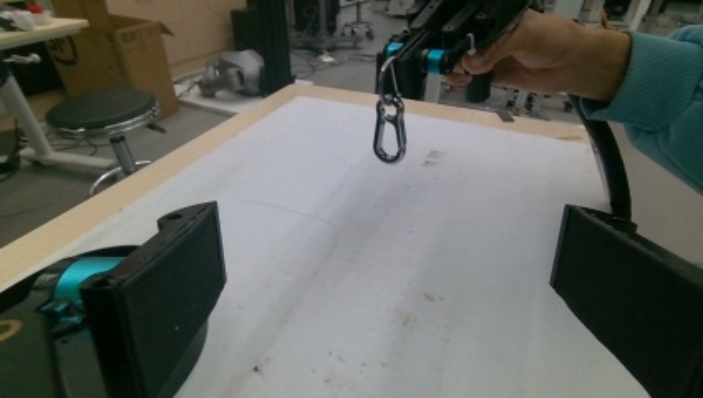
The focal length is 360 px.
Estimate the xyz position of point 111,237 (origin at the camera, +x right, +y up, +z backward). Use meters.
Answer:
(-0.242, -0.039, -0.361)

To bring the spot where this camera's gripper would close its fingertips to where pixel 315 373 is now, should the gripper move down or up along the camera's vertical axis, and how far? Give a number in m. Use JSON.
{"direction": "down", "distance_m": 0.115}

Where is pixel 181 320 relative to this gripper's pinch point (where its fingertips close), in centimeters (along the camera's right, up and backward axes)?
(-4.3, -1.6, 4.4)

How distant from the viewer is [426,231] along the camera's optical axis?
1.232ft

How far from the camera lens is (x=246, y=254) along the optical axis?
0.35 metres

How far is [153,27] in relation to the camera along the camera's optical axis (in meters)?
1.89

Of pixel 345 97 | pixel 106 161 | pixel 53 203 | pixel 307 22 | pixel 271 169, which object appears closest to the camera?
pixel 271 169

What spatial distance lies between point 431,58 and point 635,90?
18.4 cm

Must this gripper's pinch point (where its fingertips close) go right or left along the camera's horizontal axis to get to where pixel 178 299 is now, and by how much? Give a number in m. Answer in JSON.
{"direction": "left", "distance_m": 0.043}

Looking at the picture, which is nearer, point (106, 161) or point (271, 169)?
point (271, 169)

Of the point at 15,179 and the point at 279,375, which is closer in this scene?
the point at 279,375

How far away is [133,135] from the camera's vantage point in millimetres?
1933

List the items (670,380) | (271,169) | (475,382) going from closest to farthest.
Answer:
(670,380)
(475,382)
(271,169)

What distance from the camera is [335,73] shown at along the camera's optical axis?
111.59 inches

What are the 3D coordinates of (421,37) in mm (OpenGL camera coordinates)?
(49, 112, -248)

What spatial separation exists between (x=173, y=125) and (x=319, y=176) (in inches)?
74.82

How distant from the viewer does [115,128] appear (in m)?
1.07

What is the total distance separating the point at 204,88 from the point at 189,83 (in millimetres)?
291

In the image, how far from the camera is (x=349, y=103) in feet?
2.17

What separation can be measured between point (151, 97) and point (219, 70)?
1.20m

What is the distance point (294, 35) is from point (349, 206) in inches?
141.06

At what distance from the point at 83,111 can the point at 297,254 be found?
1.12 m

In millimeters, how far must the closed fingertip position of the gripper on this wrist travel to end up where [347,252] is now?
239

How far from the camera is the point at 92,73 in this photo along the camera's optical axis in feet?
6.22

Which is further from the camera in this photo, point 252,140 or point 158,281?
point 252,140

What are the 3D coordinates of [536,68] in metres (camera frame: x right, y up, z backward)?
(0.157, 0.111, -0.304)

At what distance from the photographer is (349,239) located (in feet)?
1.19
